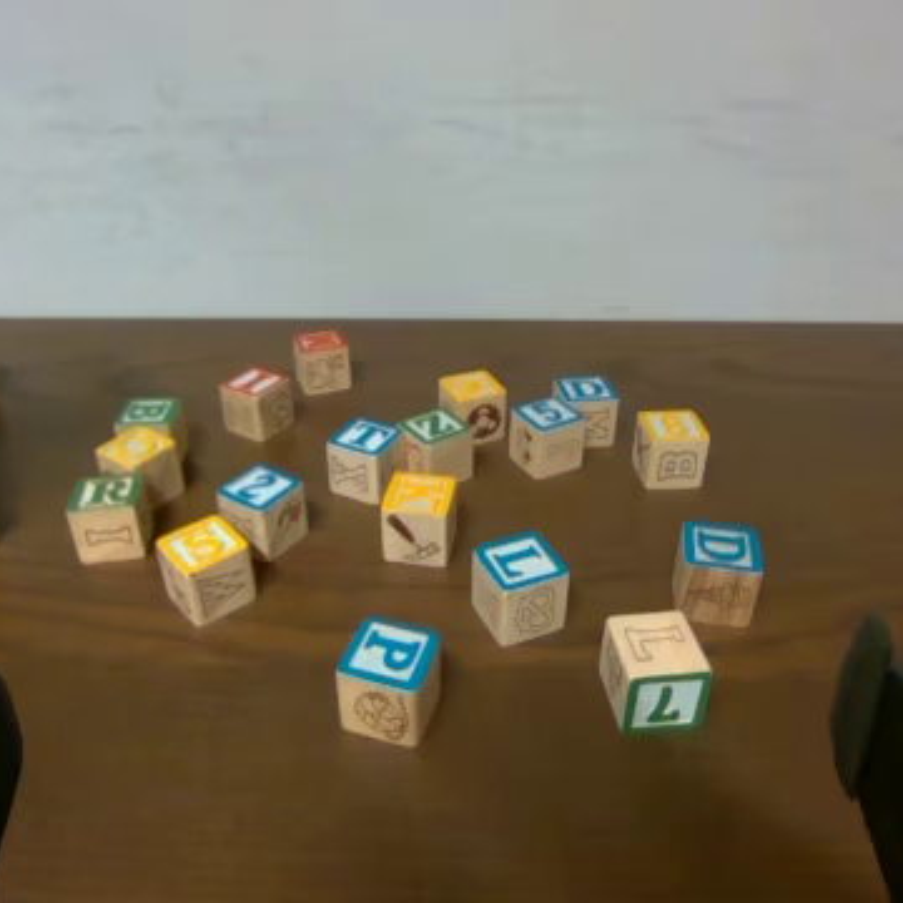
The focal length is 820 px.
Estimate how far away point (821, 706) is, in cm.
30.6
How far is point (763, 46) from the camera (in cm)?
52.2
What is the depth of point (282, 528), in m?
0.382
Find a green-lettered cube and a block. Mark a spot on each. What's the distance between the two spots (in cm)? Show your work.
Green-lettered cube: at (655, 663), depth ≈ 28.4 cm
Block: at (387, 678), depth ≈ 28.0 cm
Gap across the image ≈ 9.4 cm
Depth gap = 28.4 - 28.0 = 0.4 cm
Total distance = √(gap across the image² + depth gap²) = √(9.4² + 0.4²) = 9.4 cm
